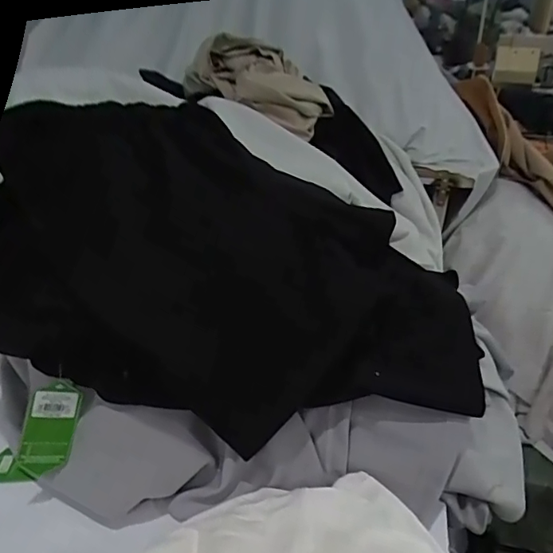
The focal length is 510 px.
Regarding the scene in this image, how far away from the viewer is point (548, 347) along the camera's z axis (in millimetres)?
1237

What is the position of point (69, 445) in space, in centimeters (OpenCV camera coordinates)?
(-20.9, 17.1, 51.4)

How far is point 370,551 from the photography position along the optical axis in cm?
42.6

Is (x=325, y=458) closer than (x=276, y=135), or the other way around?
(x=325, y=458)

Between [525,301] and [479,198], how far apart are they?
1.010ft

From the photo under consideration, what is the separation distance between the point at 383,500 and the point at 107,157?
0.432 m

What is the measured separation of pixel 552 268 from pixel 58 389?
48.97 inches

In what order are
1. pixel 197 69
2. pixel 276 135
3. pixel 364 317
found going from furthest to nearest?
pixel 197 69
pixel 276 135
pixel 364 317

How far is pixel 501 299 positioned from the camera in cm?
128.6

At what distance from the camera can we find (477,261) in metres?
1.329

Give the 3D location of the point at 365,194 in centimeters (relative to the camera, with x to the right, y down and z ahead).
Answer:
(17.1, -15.7, 97.6)

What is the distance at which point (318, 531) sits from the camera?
1.404 feet

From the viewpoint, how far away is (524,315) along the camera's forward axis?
126.3 centimetres

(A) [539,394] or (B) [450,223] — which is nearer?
(A) [539,394]

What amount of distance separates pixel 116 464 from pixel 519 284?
112.4 cm

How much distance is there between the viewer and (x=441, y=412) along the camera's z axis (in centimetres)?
53.7

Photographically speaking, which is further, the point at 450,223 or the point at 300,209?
the point at 450,223

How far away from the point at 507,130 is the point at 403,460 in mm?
1276

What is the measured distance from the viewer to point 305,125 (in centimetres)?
104.3

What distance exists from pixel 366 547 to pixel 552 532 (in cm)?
95.0

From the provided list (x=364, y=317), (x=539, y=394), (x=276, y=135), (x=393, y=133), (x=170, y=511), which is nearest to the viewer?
(x=170, y=511)

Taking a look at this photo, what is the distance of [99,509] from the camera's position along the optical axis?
50.0cm

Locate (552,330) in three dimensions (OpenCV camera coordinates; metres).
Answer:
(0.684, 0.133, 1.256)
